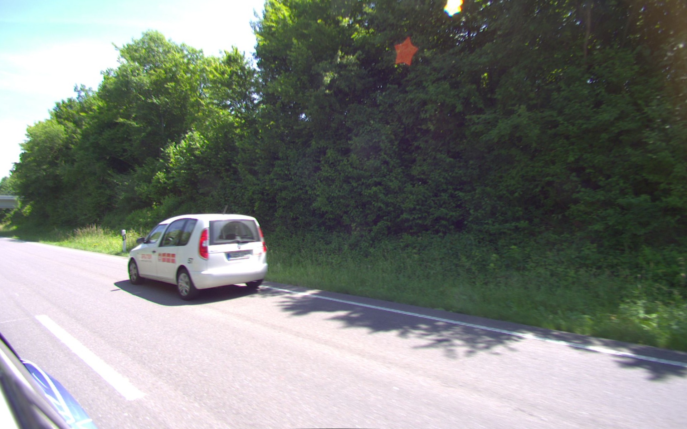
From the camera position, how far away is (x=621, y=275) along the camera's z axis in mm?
7312

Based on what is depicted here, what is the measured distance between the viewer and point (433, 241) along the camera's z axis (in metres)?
10.4

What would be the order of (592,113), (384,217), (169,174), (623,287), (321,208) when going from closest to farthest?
(623,287), (592,113), (384,217), (321,208), (169,174)

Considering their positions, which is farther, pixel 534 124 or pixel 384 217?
pixel 384 217

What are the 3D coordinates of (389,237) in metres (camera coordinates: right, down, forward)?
(1.69, 0.78, 11.75)

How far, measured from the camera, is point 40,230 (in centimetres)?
4851

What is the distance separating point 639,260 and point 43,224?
63.2 meters

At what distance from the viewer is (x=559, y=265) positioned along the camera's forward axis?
25.7 feet

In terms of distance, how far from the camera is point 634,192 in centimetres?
771

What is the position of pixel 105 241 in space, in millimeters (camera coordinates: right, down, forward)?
(-14664, 1748, 22466)

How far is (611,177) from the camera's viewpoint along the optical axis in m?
8.99

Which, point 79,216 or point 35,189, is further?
point 35,189

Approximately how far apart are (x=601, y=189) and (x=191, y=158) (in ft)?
73.2

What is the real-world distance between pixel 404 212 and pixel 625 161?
5.74 metres

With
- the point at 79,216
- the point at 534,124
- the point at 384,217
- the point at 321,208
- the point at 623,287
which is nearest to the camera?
the point at 623,287

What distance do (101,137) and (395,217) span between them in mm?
37147

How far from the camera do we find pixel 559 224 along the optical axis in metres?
9.01

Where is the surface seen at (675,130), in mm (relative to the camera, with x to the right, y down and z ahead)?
(6569, -1570, 6959)

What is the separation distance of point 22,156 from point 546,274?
66.1 metres

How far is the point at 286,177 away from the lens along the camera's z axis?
15731 millimetres

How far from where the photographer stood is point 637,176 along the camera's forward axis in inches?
307

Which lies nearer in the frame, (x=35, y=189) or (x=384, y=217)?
(x=384, y=217)

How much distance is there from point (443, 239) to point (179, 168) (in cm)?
1693
